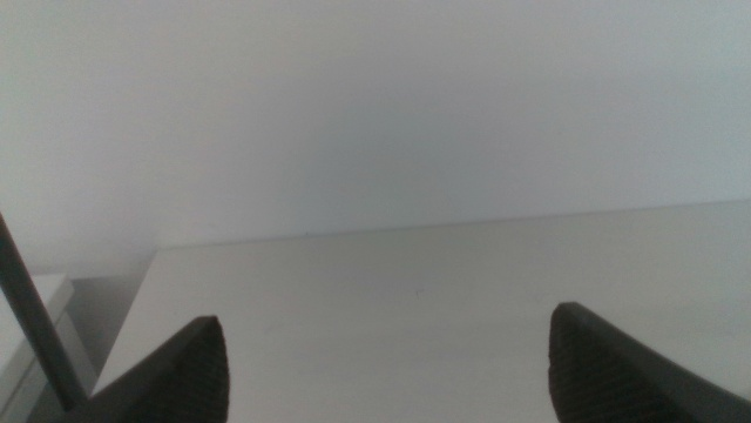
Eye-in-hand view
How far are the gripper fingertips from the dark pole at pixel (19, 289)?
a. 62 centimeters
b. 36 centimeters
b. 36 centimeters

